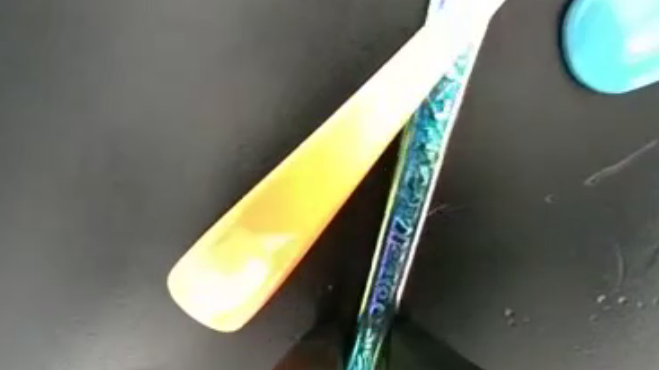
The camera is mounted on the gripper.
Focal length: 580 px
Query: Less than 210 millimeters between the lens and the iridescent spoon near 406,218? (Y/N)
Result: Y
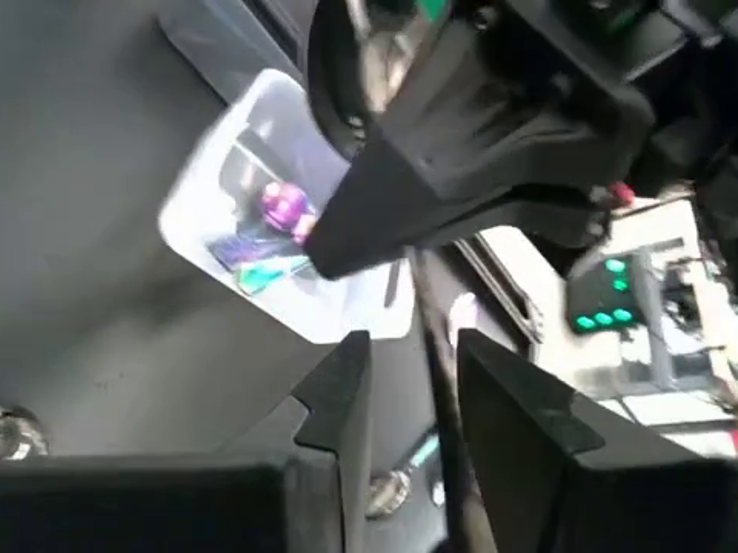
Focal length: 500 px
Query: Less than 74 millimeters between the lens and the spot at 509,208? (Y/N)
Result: N
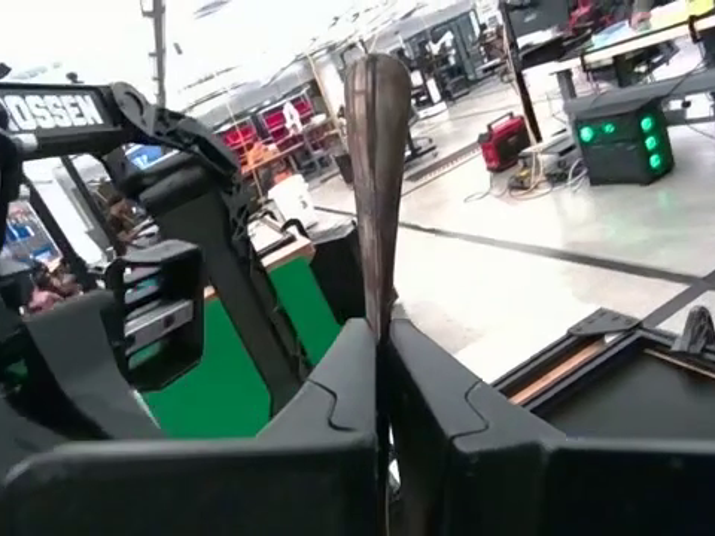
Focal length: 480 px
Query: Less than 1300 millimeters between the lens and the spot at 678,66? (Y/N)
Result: N
